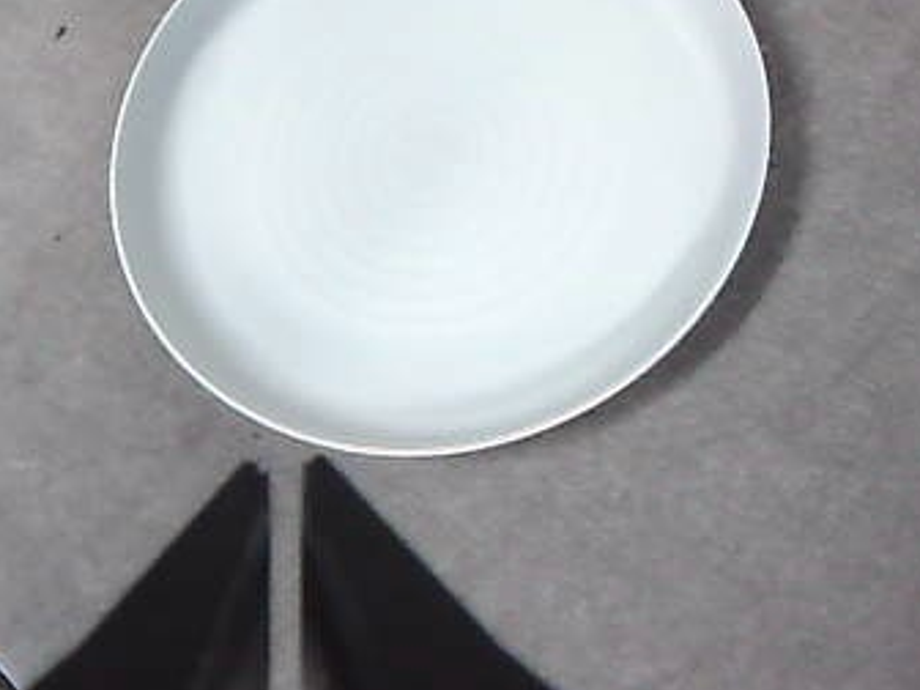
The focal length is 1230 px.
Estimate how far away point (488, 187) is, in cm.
34.8
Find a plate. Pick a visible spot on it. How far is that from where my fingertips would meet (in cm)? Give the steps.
Where the fingertips would meet: at (289, 500), depth ≈ 12.3 cm
Plate: at (176, 291), depth ≈ 35.6 cm
Forward = object depth − fingertip depth = 35.6 − 12.3 = 23.3 cm
Right of the fingertips ≈ -3.1 cm
Down from the fingertips ≈ -0.4 cm
Straight-line distance = √(forward² + right² + down²) = √(23.3² + (-3.1)² + (-0.4)²) = 23.5 cm
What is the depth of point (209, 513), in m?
0.109
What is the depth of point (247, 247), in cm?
36.2
